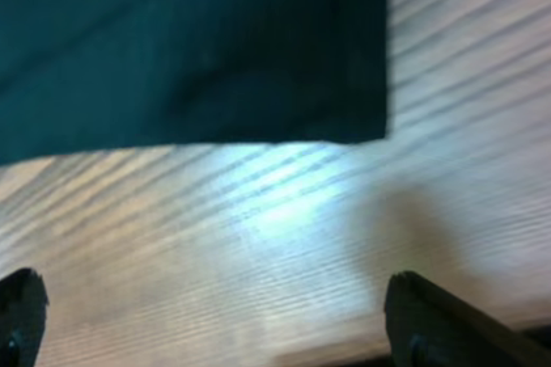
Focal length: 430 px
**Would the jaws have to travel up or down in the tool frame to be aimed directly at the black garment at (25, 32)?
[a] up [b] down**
[a]

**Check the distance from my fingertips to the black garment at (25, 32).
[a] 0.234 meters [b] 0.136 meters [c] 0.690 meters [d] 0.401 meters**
[b]

